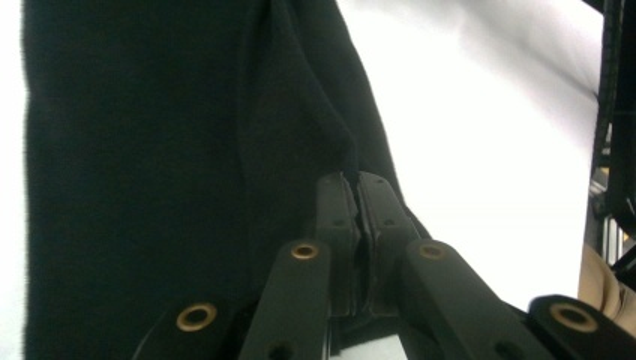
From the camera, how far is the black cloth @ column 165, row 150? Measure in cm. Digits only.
15.4
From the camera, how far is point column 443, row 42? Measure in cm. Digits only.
23.4
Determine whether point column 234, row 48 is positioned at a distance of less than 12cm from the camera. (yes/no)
No
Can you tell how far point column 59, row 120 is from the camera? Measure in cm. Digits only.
13.7
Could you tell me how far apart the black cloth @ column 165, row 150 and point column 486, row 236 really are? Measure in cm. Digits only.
17.6
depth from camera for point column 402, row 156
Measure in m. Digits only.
0.190
